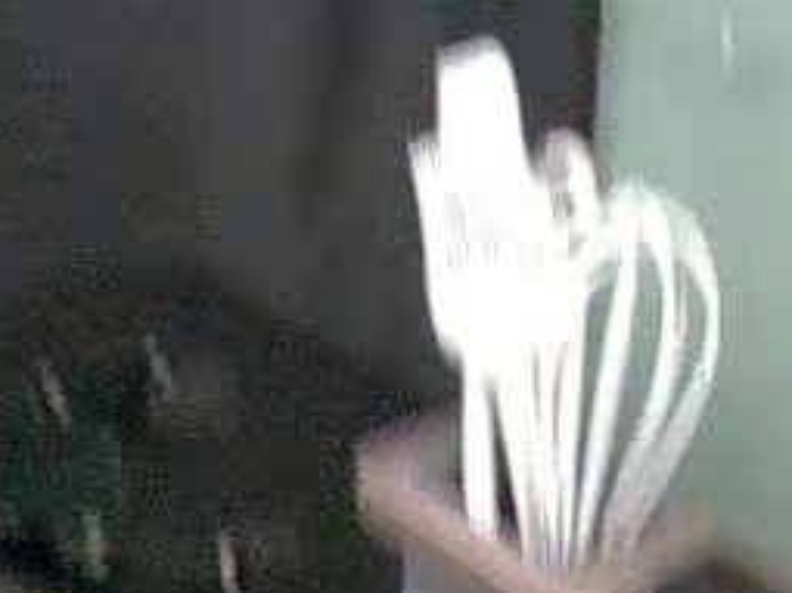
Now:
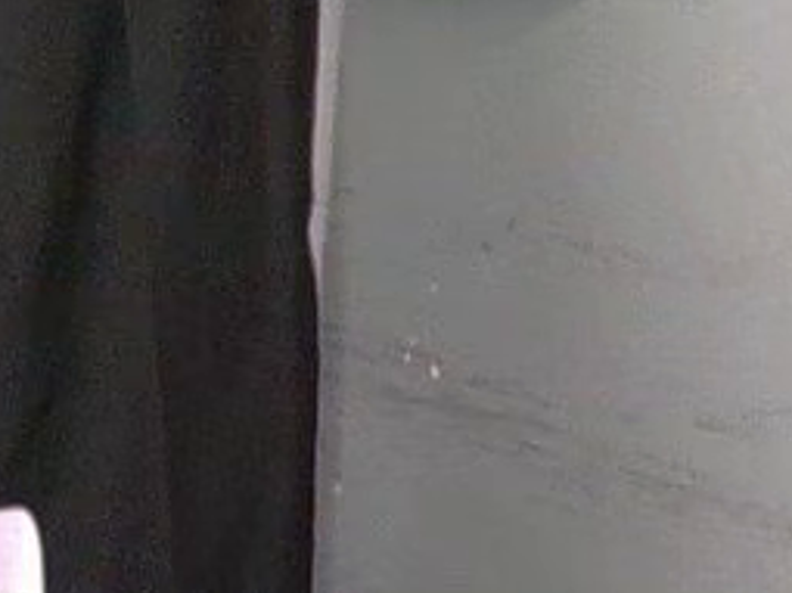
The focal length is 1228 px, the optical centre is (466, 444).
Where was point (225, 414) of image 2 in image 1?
hidden
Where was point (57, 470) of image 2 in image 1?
[341, 138]
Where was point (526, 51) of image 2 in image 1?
out of view
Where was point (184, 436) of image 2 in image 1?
hidden
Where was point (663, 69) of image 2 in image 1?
out of view
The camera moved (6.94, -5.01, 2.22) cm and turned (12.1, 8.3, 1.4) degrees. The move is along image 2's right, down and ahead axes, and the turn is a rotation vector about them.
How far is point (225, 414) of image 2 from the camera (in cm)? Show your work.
In image 1: hidden, so can't triangulate
Estimated depth ~ 92.6 cm
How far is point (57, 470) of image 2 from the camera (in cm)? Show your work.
In image 1: (341, 138)
Lens distortion: small
With the camera's turn undone = (341, 138) rotated by (-12.1, -8.3, -1.4) degrees = (159, 405)
Disparity in x = 159 - 57 = 102 px
Pixels from centre = 159 - 466 = -307 px
Depth = (focal length * move right - pixels from centre * move ahead) / disparity = (1228 * 6.94 - (-307) * 2.22) / 102 = (8522.32 - (-681.54)) / 102 = 9203.86 / 102 = 90.2 cm
